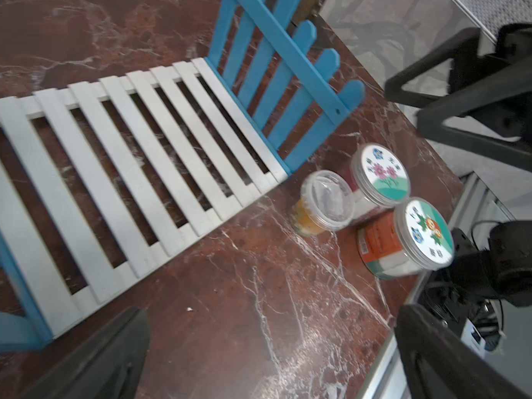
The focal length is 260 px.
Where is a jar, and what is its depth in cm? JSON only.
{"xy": [405, 243], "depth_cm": 30.9}
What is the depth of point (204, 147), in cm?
31.9
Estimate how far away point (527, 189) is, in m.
0.568
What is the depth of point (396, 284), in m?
0.373
